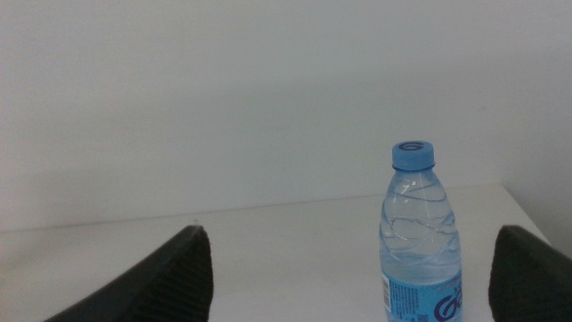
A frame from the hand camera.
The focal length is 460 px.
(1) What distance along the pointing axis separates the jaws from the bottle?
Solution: 20.5 cm
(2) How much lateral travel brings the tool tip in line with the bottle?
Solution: 6.5 cm right
